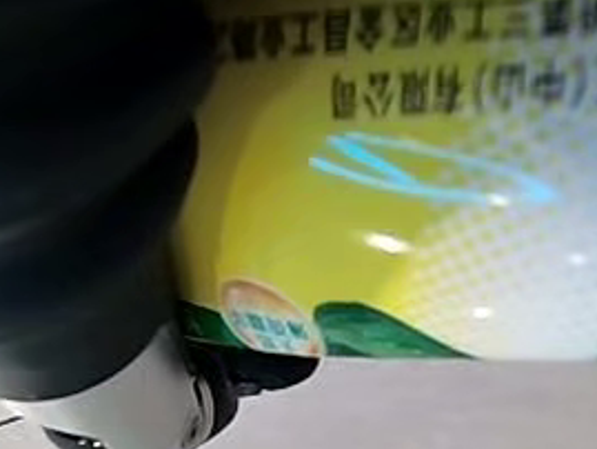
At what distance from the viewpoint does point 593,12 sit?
78mm

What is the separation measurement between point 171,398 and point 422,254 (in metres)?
0.043

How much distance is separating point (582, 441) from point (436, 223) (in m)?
0.601

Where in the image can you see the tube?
(564, 136)

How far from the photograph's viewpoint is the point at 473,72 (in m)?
0.088

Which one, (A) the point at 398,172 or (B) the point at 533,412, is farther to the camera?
(B) the point at 533,412

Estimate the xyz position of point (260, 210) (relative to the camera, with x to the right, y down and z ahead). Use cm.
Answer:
(-0.5, -0.2, 9.0)

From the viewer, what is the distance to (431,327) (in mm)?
94

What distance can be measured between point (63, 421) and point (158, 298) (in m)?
0.025

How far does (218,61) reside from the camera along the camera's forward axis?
82 mm

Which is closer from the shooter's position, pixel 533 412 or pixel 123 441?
pixel 123 441

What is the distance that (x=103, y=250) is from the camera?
7.6 cm

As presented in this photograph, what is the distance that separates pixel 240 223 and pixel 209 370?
0.032 metres

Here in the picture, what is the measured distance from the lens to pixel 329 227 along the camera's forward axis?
0.094 m

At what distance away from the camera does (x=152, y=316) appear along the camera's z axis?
3.63 inches

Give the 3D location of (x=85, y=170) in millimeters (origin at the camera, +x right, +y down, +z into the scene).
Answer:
(-20, -5, 69)

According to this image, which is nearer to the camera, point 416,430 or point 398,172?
point 398,172

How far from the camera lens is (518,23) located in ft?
0.275
